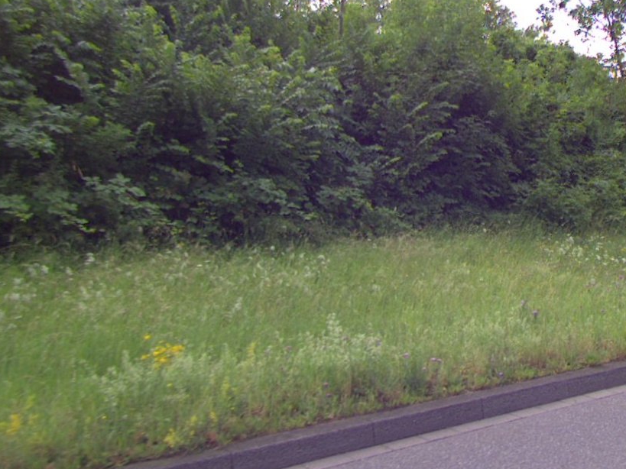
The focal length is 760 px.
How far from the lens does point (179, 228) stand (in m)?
10.5

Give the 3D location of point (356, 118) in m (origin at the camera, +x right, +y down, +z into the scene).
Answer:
(0.87, -2.20, 14.84)

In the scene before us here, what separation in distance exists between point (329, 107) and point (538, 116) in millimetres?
7138

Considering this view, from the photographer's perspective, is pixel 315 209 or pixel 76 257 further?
pixel 315 209

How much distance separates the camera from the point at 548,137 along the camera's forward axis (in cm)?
1837

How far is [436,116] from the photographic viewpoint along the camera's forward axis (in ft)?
53.2

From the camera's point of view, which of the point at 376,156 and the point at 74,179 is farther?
the point at 376,156

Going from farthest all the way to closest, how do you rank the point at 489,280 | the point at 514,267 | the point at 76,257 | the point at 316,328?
the point at 514,267 > the point at 489,280 > the point at 76,257 > the point at 316,328

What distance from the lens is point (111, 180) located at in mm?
11013

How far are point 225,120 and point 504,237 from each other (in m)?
5.54

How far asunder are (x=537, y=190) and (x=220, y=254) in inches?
322

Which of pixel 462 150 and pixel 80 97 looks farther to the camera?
pixel 462 150

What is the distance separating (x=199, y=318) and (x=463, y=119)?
34.8 feet

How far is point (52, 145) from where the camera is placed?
1039 cm

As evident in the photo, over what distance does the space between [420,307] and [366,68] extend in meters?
7.72

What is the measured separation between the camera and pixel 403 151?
46.6 ft

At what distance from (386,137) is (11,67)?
6149 millimetres

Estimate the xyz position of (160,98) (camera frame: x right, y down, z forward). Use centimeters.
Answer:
(-225, -195, 1167)

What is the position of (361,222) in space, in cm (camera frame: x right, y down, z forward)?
(82, -19, 1250)

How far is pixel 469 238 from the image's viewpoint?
13.0 m

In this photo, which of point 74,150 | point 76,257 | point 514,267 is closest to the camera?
point 76,257

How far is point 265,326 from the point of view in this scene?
731 cm

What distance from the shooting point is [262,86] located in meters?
12.8
